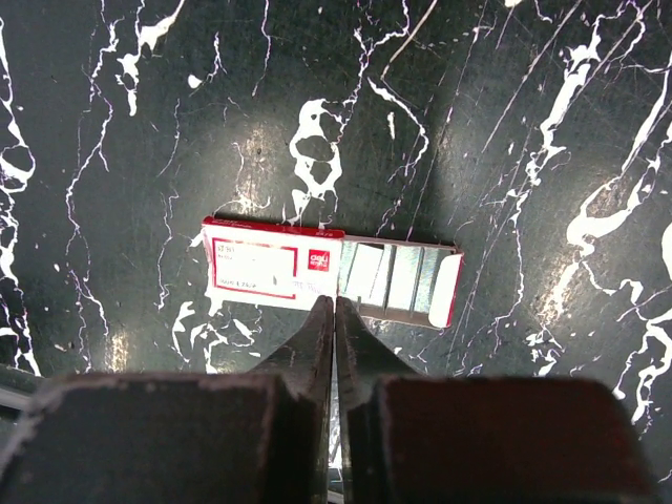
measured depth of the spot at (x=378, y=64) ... 6.8 inches
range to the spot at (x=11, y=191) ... 8.5 inches
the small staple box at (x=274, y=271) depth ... 7.8 inches
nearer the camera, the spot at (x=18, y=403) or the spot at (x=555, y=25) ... the spot at (x=555, y=25)
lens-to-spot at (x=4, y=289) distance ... 9.4 inches
